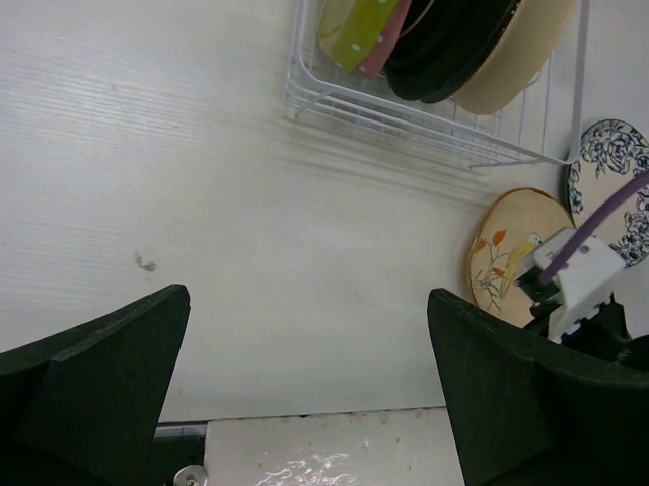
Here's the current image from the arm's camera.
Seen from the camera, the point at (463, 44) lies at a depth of 29 cm.
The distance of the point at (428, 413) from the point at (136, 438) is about 42 cm.
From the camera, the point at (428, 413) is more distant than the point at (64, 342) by 37 cm.
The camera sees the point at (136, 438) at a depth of 11 cm.
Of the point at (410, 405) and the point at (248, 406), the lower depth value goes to the point at (248, 406).
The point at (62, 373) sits 8 cm from the camera.
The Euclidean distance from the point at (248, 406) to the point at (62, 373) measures 33 cm.
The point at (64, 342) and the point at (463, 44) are 31 cm apart.
